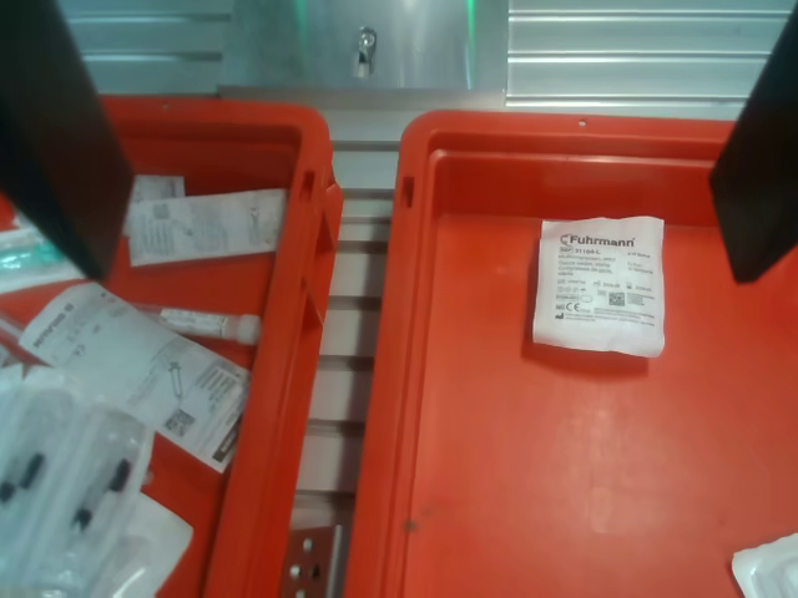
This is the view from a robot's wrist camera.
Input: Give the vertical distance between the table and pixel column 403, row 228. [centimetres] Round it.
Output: Its height is 8 centimeters.
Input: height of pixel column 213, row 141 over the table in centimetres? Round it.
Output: It's 6 centimeters up.
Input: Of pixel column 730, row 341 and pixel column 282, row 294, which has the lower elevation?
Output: It's pixel column 730, row 341.
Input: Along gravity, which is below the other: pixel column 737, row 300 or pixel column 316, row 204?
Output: It's pixel column 737, row 300.
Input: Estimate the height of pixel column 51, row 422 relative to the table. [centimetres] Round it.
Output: Its height is 4 centimeters.
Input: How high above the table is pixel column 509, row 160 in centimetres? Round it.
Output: It's 6 centimeters up.
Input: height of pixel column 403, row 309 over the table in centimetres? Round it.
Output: It's 8 centimeters up.
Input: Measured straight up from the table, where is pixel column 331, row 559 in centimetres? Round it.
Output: It's 4 centimeters up.
